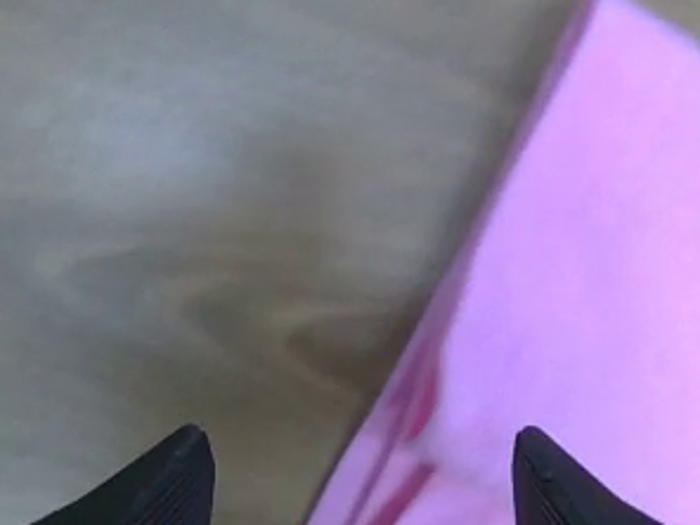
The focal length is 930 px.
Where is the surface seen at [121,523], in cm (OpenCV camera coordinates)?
(-2.5, 2.9, 10.2)

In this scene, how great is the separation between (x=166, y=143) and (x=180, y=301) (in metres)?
0.031

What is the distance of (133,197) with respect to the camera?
184 millimetres

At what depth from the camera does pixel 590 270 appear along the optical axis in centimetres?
19.3

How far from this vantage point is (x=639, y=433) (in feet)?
0.640

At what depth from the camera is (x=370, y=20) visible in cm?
18.8

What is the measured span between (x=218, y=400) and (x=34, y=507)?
0.139ft

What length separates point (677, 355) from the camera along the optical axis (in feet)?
0.641

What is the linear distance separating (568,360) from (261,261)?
0.221 ft

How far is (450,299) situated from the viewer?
0.624 feet

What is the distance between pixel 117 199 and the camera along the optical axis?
18.4cm

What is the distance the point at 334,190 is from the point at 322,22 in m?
0.033

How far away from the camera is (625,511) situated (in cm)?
10.2

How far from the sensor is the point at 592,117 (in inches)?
7.53

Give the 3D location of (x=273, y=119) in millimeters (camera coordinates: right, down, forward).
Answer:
(-15, -28, 186)

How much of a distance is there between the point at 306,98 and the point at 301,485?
79 millimetres

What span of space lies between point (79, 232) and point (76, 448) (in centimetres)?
4.3

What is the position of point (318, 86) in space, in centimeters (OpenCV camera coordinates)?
(-0.6, -3.5, 18.7)
